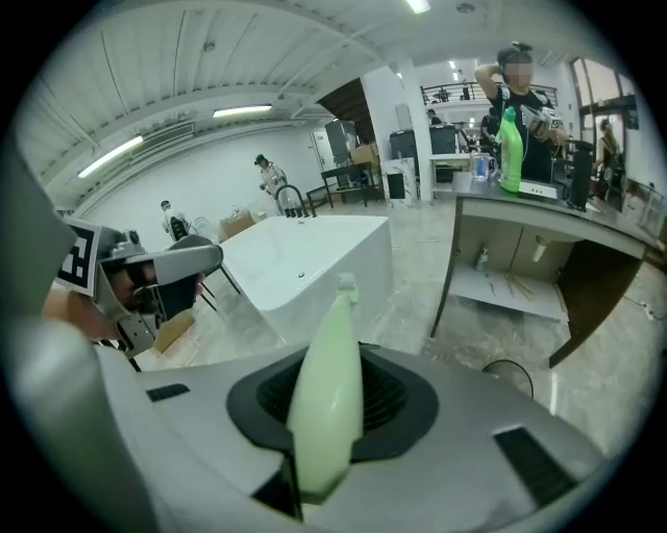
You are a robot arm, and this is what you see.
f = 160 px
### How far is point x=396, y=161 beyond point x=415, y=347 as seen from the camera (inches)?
From the camera, point x=396, y=161 is more distant than point x=415, y=347 by 50.4 inches.

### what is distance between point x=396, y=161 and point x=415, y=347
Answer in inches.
A straight line from point x=396, y=161 to point x=415, y=347 would be 85.0 inches long.

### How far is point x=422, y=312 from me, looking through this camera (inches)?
In this image, the depth of point x=422, y=312 is roughly 23.9 inches.

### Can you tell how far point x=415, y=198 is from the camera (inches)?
Point x=415, y=198 has a depth from the camera of 75.8 inches.

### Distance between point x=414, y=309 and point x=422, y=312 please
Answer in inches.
Straight-line distance, point x=414, y=309 to point x=422, y=312: 1.5 inches.

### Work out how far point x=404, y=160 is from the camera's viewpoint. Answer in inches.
From where the picture was taken, point x=404, y=160 is about 67.8 inches away.

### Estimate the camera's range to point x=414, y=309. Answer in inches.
By my estimate, point x=414, y=309 is 24.9 inches from the camera.

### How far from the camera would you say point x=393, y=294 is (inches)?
Point x=393, y=294 sits 28.7 inches from the camera.

